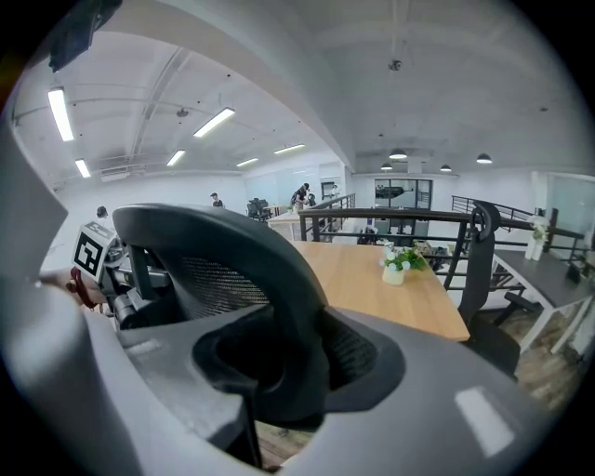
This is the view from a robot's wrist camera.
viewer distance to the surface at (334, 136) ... 218.9 cm
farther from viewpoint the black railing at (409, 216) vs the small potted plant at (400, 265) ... the black railing
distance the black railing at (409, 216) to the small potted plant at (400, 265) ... 79.2 cm
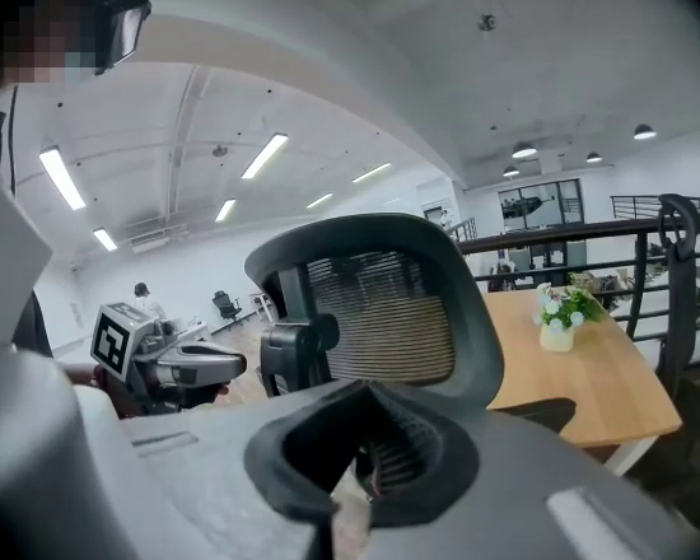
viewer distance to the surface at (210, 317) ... 485.2 cm
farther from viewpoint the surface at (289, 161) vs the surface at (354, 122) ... the surface at (289, 161)
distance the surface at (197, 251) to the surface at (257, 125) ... 383.6 cm
